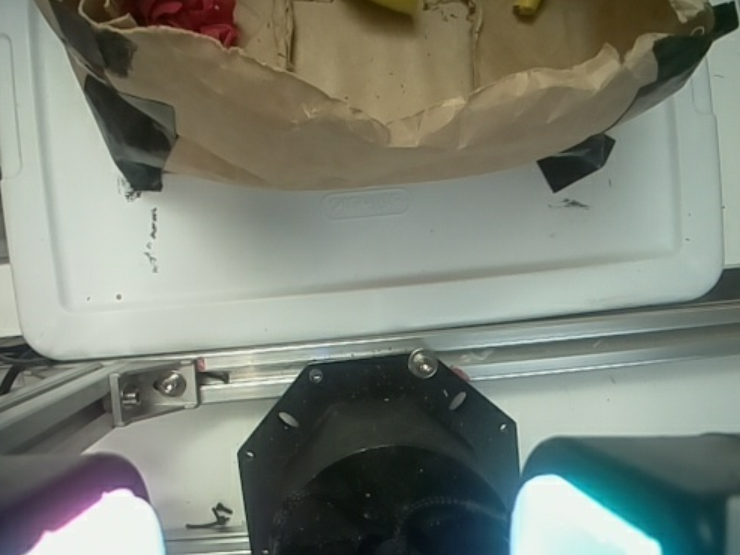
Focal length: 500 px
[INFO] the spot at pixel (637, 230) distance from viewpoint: 301 millimetres
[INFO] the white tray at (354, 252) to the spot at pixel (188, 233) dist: 102 millimetres
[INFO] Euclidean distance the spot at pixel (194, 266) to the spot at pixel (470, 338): 170 millimetres
